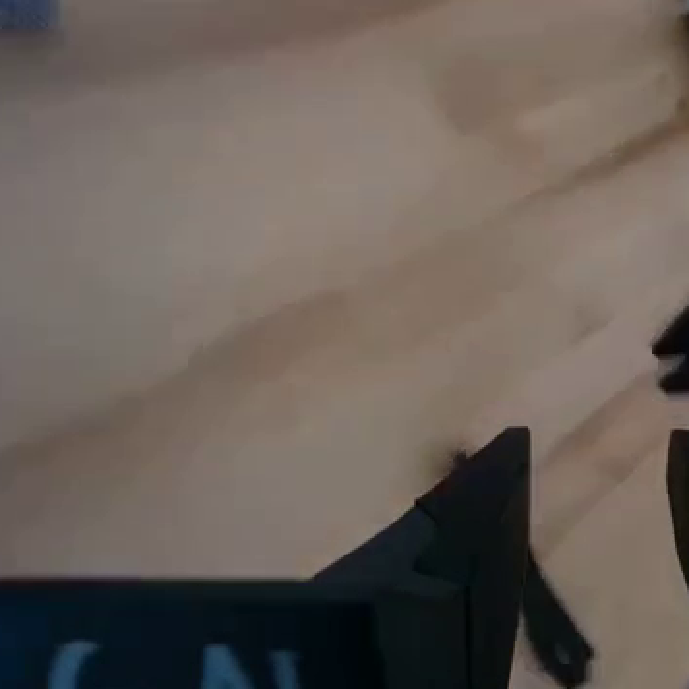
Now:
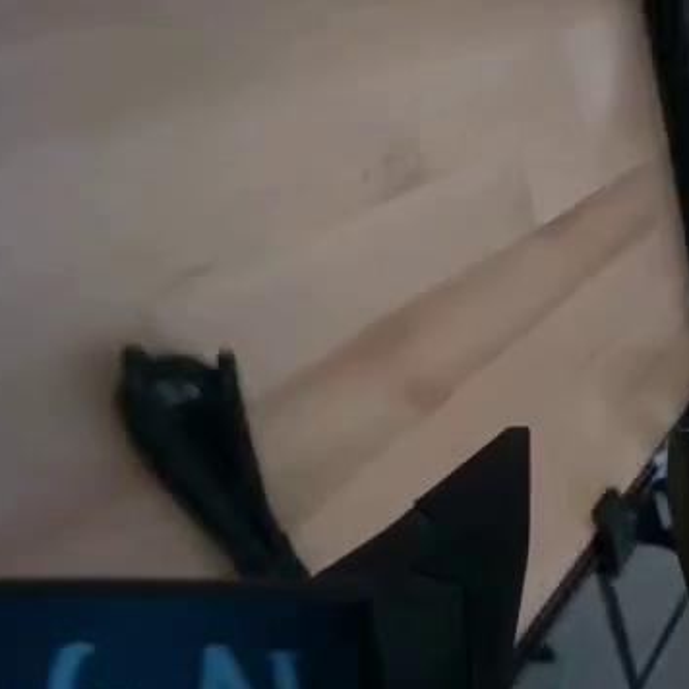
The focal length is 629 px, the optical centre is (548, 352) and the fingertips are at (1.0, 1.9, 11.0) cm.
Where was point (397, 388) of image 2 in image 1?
[602, 466]
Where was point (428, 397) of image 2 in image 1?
[621, 473]
